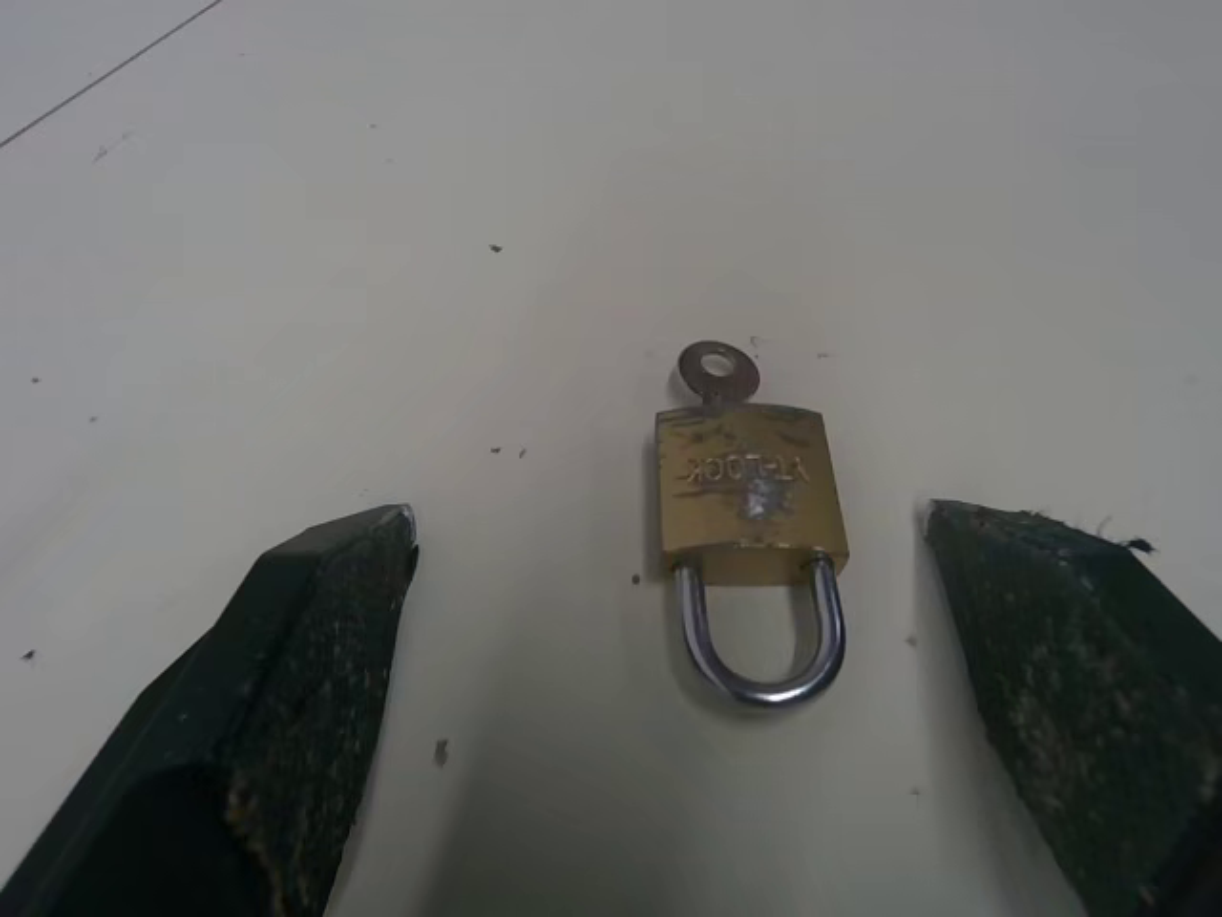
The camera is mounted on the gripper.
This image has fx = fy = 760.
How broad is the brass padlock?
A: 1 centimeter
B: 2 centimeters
B
